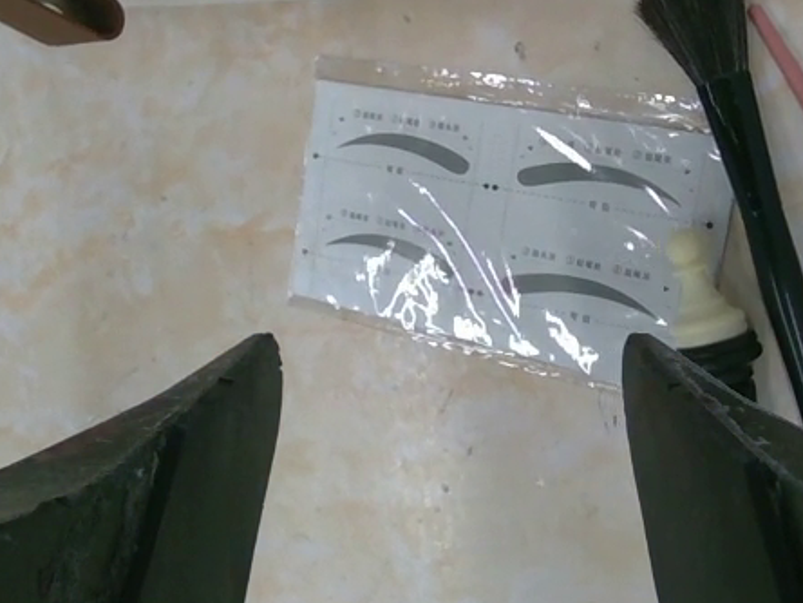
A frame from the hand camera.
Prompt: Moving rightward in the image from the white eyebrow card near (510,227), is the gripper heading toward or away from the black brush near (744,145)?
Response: Toward

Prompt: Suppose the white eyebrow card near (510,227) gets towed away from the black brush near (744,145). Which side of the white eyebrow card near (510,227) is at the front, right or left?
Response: Left

